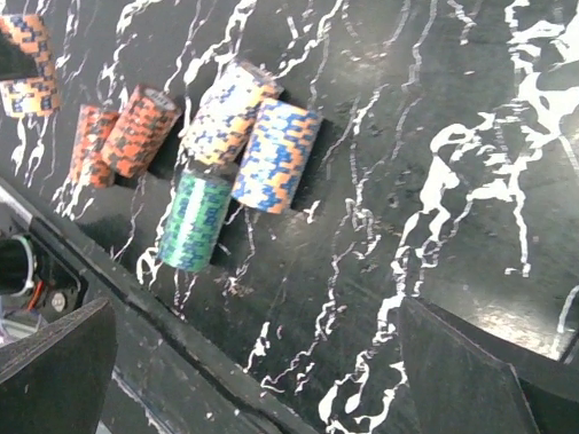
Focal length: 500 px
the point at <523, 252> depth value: 10.3 inches
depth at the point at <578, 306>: 9.8 inches
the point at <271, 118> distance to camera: 12.1 inches
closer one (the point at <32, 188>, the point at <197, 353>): the point at <197, 353>
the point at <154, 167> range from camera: 16.7 inches
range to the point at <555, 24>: 10.2 inches
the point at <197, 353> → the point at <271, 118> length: 8.4 inches
